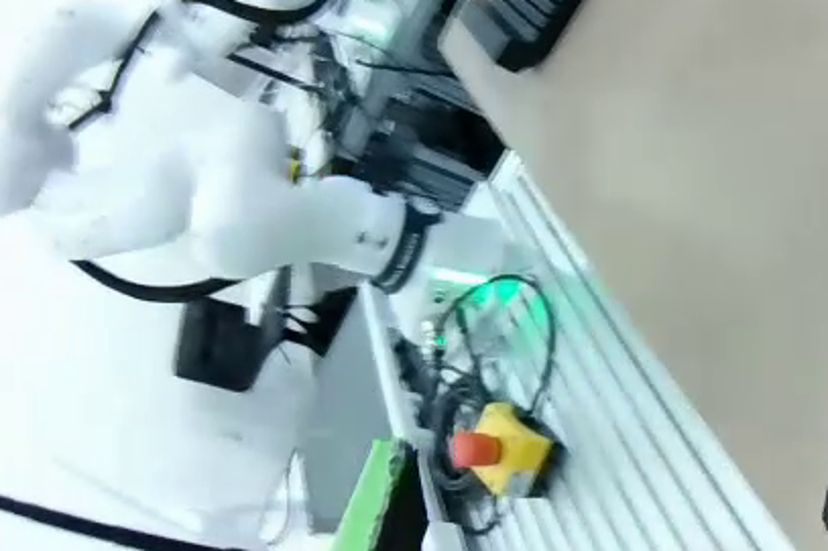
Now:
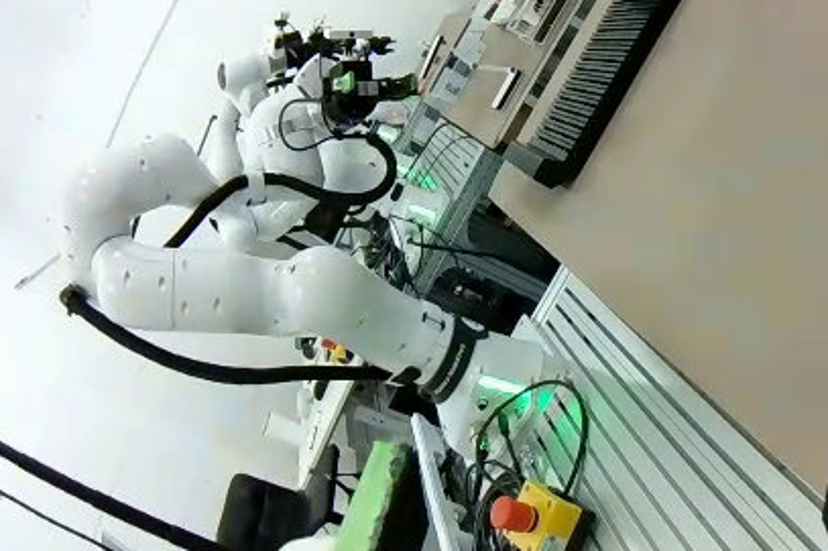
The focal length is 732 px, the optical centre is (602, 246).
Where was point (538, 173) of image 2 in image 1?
[501, 57]
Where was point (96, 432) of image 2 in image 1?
[49, 264]
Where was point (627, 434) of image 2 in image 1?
[599, 358]
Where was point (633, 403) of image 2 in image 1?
[606, 323]
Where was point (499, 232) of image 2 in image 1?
hidden
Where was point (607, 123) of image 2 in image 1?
out of view
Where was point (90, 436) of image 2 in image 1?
[43, 270]
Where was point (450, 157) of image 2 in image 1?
out of view
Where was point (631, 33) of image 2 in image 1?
out of view
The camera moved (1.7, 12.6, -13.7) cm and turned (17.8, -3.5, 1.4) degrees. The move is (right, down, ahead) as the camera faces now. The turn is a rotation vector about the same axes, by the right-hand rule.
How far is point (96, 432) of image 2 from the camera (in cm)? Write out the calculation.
In image 1: (49, 264)
Lens distortion: too large to triangulate
Depth ≈ 314.3 cm
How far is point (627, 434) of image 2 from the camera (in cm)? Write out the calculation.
In image 1: (599, 358)
Lens distortion: small
Corrected for the turn = (599, 358) rotated by (-17.8, 3.5, -1.4) degrees = (652, 611)
Shift in y = 611 − 434 = 177 px
Pixels from centre = 611 − 246 = 365 px
Depth = (focal length × move down − pixels from centre × move ahead) ÷ shift = (732 × 12.6 − 365 × (-13.7)) ÷ 177 = (9223.2 − (-5000.5)) ÷ 177 = 14223.7 ÷ 177 = 80.4 cm
